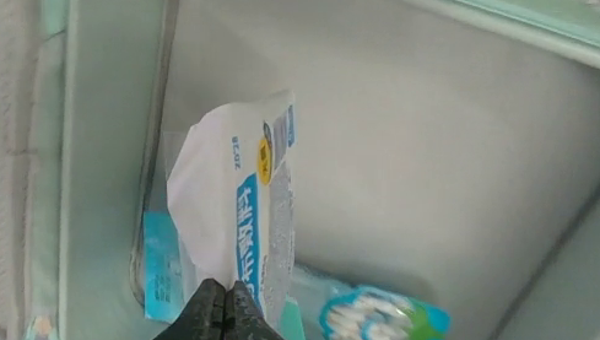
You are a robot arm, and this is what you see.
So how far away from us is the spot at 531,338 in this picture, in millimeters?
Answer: About 234 mm from the camera.
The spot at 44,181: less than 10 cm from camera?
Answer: no
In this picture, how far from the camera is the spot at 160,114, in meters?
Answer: 0.281 m from the camera.
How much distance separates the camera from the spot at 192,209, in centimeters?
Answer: Looks like 13.8 cm.
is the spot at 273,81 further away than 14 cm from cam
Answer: yes
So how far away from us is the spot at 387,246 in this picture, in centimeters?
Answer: Roughly 27.7 cm from the viewpoint.
